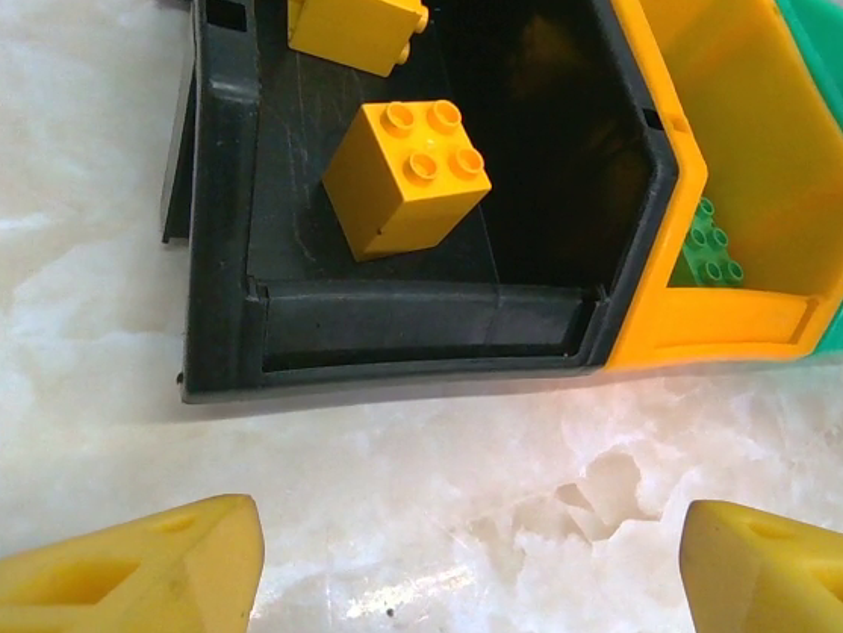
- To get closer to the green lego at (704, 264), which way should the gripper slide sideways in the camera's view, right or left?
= right
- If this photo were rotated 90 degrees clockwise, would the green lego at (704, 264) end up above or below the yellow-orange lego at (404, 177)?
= below
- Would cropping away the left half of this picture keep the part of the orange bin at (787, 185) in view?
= yes
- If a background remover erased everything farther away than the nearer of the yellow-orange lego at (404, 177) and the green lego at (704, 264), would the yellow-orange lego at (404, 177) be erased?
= no
